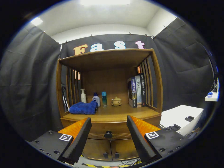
Along the viewing direction, how far away is the teal bottle near [104, 98]?
about 61.4 centimeters
what depth is the dark round knob near [108, 134] at
about 29.3 centimeters
Estimate the distance from the camera to the blue cloth near [84, 108].
about 42.1 centimeters
Where along the depth axis is the small lidded cup near [116, 101], counting from the camera?
about 60.0 centimeters
